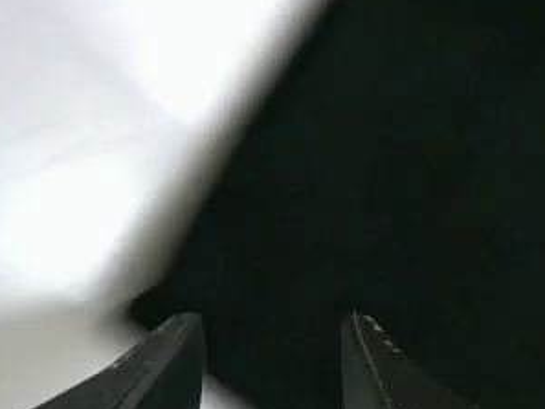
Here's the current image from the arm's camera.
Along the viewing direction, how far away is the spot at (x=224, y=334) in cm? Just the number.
19.8
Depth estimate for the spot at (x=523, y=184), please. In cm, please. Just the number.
27.1
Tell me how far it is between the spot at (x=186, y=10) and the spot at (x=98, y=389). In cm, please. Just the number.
12.6
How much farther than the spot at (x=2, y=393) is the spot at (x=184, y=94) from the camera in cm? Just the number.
3.0
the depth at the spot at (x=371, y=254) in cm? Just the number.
22.9
